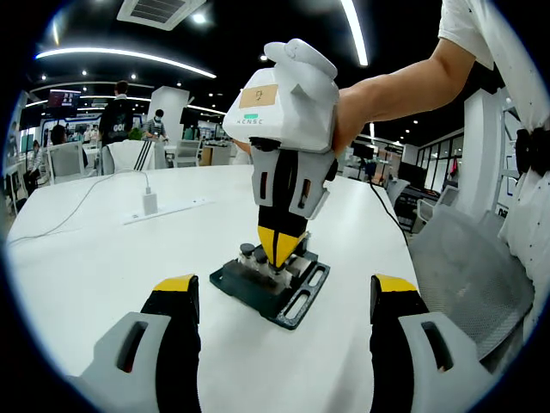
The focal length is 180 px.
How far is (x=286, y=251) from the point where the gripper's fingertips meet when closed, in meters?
0.063

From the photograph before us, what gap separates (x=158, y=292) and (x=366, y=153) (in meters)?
4.782

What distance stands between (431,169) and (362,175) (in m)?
2.706

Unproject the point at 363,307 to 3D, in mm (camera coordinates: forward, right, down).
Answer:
(210, 119, 155)

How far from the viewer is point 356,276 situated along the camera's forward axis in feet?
0.936

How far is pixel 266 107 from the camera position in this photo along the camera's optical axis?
0.094 m

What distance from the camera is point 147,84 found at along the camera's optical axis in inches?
150.80

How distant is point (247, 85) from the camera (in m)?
0.100

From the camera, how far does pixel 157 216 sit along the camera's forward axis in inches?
14.44

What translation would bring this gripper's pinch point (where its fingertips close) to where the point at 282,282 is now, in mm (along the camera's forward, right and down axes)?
(76, -3, 35)

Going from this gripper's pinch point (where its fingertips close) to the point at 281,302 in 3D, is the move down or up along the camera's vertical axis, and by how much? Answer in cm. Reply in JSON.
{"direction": "down", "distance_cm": 5.8}

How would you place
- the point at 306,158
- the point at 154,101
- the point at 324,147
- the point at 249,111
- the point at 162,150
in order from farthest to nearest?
the point at 154,101 > the point at 162,150 > the point at 306,158 > the point at 324,147 > the point at 249,111

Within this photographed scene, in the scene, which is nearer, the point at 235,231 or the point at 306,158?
the point at 306,158

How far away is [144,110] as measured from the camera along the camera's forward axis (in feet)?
15.165

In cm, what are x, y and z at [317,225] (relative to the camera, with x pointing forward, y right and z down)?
(49.1, 9.9, 6.9)

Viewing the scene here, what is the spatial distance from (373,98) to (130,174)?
3.375ft

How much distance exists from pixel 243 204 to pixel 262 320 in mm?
422

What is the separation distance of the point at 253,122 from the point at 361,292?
0.280m

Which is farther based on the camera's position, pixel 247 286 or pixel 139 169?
pixel 139 169

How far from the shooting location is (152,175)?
0.729 meters

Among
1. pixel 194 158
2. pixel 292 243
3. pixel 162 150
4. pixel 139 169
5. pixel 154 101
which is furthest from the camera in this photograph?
pixel 154 101

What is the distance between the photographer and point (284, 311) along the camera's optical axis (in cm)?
19.2

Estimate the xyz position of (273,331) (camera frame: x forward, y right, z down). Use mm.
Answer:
(164, -9, 146)

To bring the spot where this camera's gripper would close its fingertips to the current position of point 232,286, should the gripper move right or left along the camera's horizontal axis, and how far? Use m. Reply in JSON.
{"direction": "left", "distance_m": 0.064}

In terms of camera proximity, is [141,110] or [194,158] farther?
[141,110]

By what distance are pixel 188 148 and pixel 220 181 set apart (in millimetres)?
2664

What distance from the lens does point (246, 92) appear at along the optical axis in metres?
0.099
